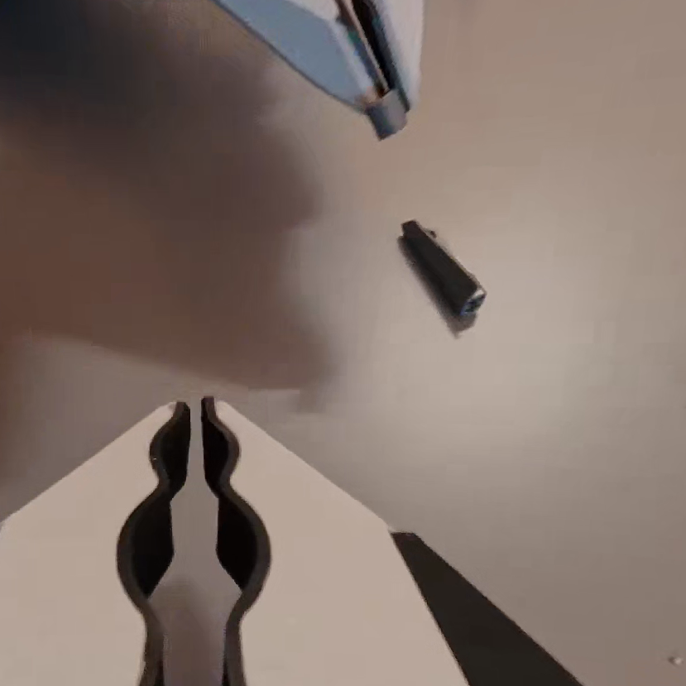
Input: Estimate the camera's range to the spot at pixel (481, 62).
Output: 282 millimetres.
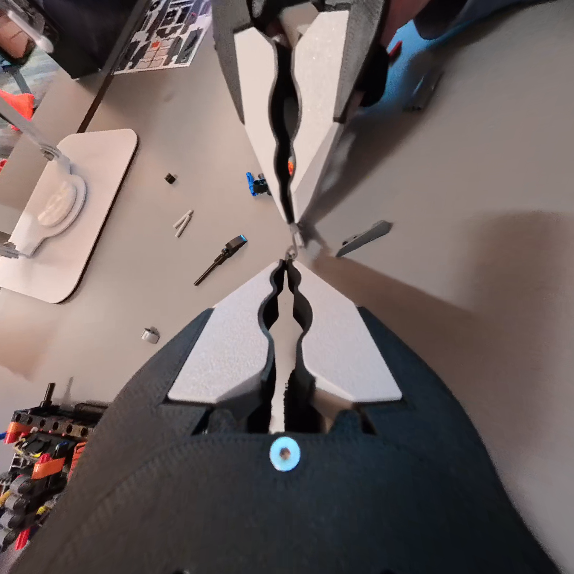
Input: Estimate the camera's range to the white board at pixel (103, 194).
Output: 282 millimetres.
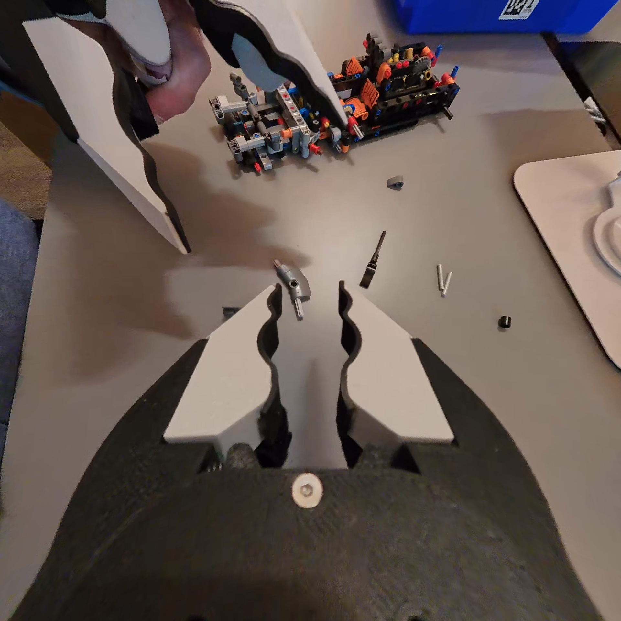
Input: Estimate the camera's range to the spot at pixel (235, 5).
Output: 120 millimetres.
